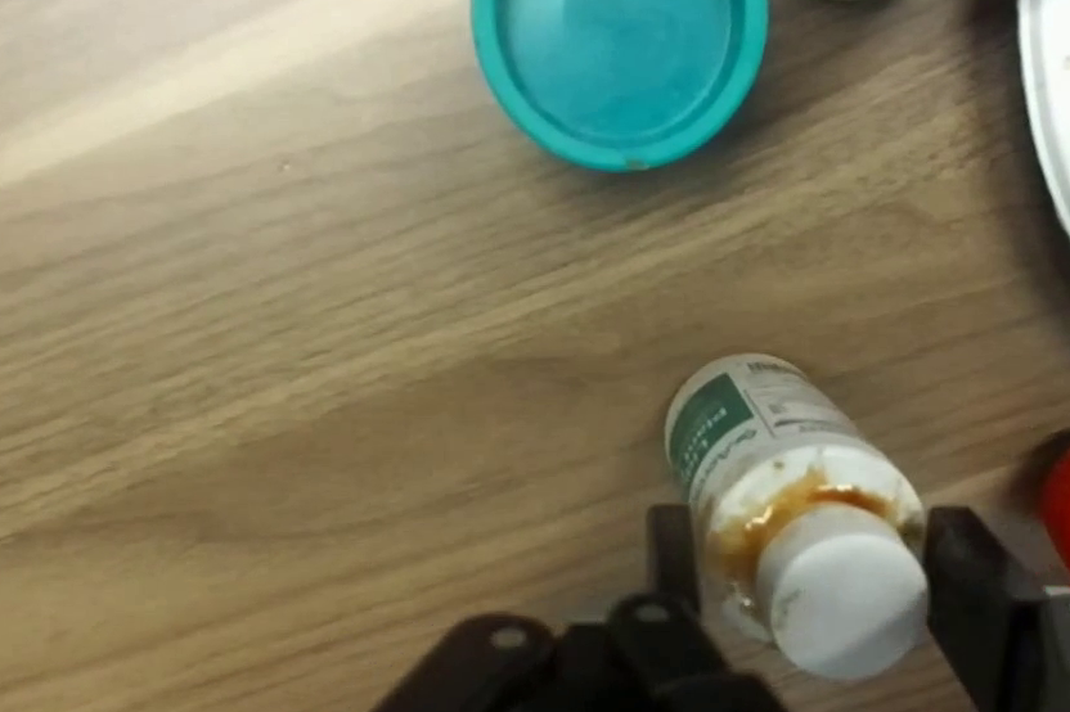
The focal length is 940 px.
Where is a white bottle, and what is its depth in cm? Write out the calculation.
Position in the image: (808, 509)
Endpoints: (729, 585), (868, 444)
Apparent span = sqrt((868 - 729)**2 + (585 - 444)**2) = 198 px
Real span ~ 3.5 cm
Depth = focal length * real span / apparent span = 940 * 3.5 / 198 = 16.6 cm
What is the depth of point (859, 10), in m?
0.213
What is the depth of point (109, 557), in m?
0.239
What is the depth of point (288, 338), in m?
0.226
